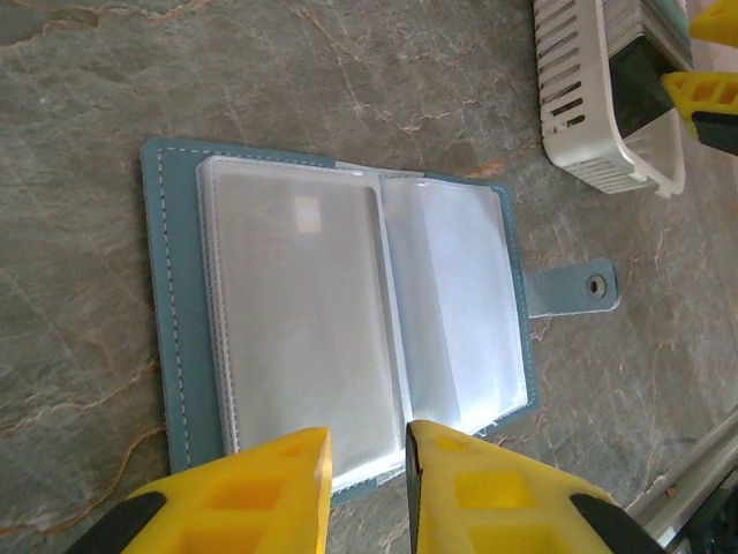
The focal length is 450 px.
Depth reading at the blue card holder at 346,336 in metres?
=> 0.135
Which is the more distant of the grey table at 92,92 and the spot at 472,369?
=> spot at 472,369
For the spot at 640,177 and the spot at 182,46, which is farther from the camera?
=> spot at 640,177
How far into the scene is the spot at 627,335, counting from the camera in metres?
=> 0.288
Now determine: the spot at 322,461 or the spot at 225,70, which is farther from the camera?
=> spot at 225,70
